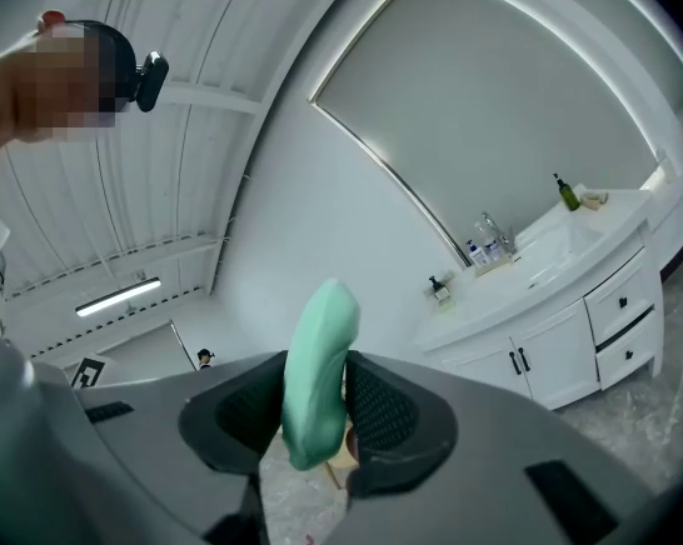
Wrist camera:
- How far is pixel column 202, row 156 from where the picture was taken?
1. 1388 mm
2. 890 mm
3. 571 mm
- 1
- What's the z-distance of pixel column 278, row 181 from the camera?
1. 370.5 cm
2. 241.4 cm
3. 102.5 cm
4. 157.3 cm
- 4
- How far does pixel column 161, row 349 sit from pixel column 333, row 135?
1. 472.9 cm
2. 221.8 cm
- 1
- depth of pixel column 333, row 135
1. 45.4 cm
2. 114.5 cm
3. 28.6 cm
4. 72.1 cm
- 2
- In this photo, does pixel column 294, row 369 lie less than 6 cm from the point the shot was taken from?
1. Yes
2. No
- 2
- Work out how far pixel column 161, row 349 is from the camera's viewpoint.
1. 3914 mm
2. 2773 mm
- 2
